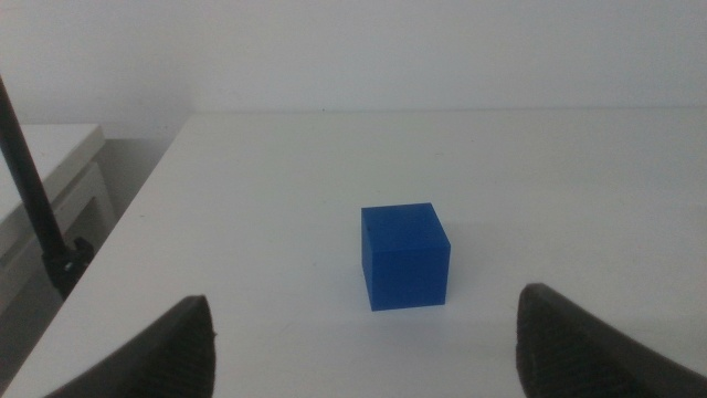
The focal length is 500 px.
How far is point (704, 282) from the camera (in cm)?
35.2
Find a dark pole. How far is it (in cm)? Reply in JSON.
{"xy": [33, 188], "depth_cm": 43.8}
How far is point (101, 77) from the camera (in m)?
0.621
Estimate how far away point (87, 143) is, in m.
0.582
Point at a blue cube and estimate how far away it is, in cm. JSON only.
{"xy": [404, 255], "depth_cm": 30.9}
